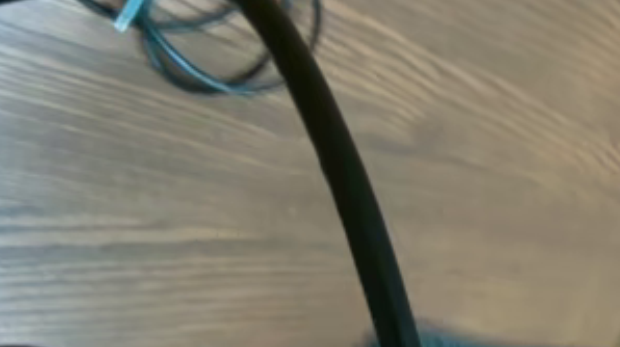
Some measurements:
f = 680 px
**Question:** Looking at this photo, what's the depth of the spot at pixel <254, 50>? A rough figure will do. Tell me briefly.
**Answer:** The distance from the camera to the spot at pixel <254, 50> is 17 inches.

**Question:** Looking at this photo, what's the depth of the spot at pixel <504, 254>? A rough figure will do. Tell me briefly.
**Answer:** The distance from the camera to the spot at pixel <504, 254> is 25 inches.

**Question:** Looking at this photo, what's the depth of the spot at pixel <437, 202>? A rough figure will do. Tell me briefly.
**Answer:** The distance from the camera to the spot at pixel <437, 202> is 22 inches.

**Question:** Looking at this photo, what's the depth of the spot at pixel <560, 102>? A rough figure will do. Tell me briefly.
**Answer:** The distance from the camera to the spot at pixel <560, 102> is 24 inches.

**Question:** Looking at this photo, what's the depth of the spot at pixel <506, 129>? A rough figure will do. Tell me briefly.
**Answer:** The distance from the camera to the spot at pixel <506, 129> is 23 inches.

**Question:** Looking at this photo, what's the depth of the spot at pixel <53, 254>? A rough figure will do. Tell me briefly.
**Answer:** The distance from the camera to the spot at pixel <53, 254> is 16 inches.

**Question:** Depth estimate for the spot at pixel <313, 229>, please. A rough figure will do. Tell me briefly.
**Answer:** The range from the camera to the spot at pixel <313, 229> is 20 inches.

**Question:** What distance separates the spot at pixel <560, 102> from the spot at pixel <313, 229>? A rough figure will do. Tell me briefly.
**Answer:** The spot at pixel <560, 102> and the spot at pixel <313, 229> are 10 inches apart.

